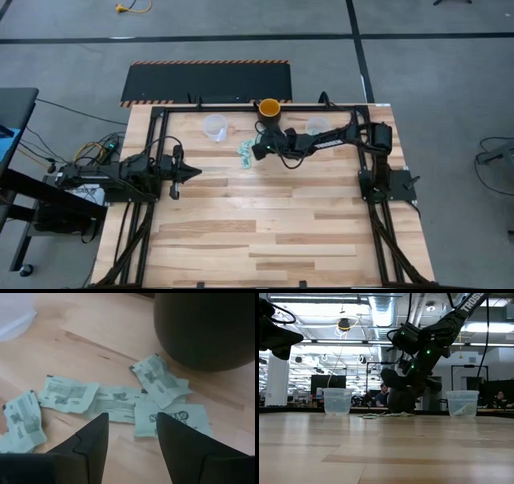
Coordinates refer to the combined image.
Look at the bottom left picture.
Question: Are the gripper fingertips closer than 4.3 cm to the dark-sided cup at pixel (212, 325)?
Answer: no

